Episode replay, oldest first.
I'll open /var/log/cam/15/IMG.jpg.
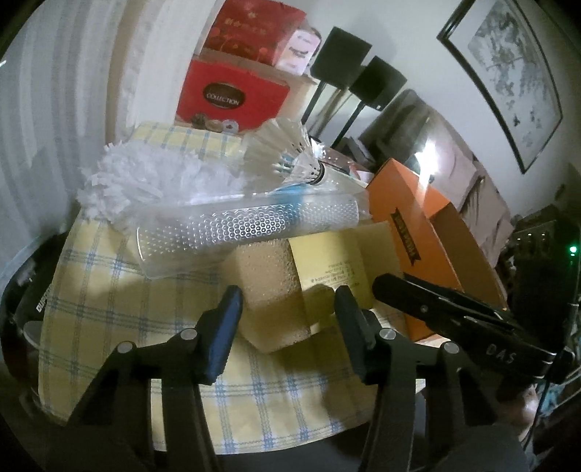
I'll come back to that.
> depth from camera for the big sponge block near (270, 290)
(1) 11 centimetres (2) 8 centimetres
1
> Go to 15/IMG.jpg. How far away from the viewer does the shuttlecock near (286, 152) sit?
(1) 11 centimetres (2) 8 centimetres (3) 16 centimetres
3
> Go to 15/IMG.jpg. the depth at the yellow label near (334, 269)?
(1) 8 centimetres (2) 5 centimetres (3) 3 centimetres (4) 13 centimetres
4
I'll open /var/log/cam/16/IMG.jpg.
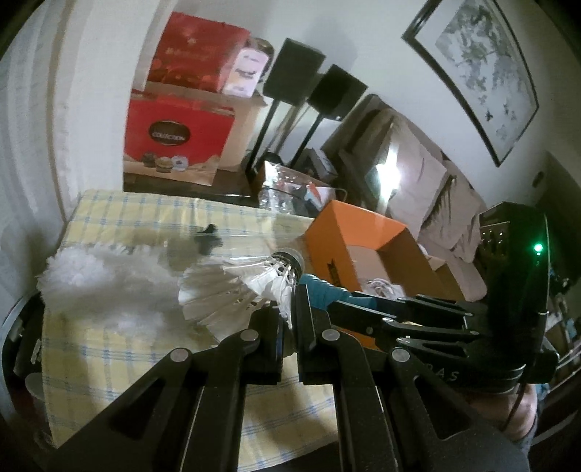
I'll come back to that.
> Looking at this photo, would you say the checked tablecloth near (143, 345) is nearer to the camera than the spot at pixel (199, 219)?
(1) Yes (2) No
1
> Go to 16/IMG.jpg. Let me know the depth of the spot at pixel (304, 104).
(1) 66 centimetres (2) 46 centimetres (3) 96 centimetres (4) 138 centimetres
3
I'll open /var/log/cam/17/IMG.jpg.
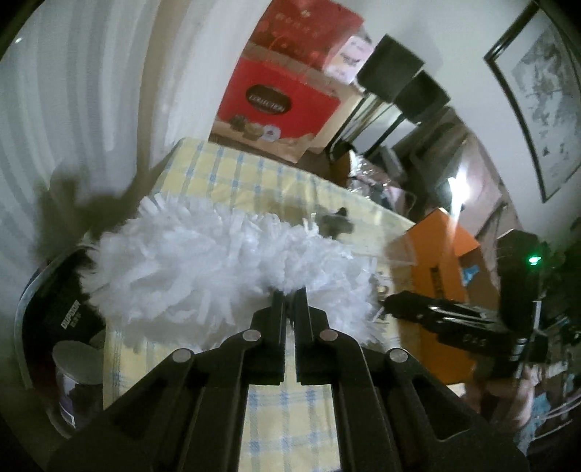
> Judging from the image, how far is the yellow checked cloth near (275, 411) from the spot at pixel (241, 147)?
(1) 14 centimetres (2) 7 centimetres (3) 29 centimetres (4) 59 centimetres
4
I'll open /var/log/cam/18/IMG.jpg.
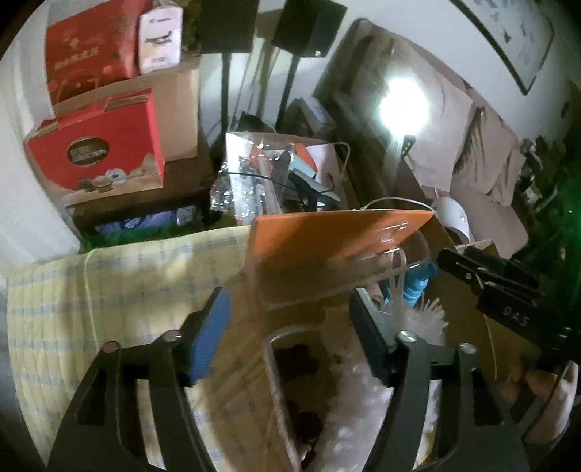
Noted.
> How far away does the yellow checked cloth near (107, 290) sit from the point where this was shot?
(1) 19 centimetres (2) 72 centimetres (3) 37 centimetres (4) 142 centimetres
1
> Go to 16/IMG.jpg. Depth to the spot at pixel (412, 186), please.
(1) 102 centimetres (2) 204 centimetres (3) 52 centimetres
1
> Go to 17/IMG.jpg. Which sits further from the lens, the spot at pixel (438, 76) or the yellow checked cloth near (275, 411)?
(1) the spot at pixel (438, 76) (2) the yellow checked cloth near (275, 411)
1
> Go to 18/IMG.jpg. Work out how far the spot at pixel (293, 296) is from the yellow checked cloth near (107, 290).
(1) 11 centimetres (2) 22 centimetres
2
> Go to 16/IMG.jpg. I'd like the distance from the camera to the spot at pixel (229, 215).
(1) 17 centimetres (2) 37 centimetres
2
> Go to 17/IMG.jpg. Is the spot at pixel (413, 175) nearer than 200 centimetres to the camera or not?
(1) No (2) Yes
2
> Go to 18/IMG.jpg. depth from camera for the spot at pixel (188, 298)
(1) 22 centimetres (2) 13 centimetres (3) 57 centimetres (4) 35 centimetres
1
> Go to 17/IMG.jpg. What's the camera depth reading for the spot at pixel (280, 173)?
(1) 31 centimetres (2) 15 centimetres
1
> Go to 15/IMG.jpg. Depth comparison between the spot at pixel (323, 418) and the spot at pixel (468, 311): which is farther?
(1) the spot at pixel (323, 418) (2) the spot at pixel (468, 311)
1
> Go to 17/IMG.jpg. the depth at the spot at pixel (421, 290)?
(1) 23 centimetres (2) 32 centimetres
2
